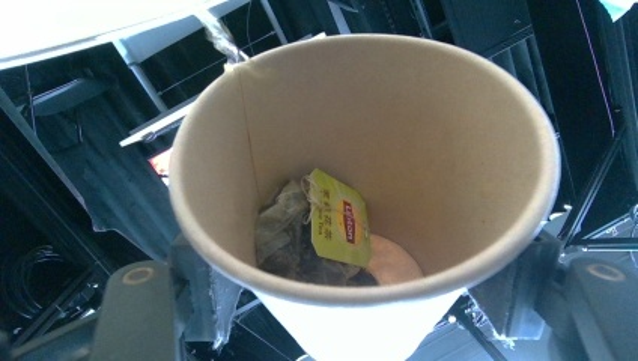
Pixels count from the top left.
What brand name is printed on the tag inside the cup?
The tag has the name Lipton printed on it.
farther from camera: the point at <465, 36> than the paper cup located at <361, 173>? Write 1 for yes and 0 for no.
1
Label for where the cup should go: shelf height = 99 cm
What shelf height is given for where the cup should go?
The shelf height given for the cup is 99 cm.
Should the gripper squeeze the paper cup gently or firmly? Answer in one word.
Gently
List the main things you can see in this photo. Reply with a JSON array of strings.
["paper cup", "tea bag", "tea bag tag", "gripper fingers", "cables"]
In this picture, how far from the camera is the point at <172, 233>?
~2.4 meters
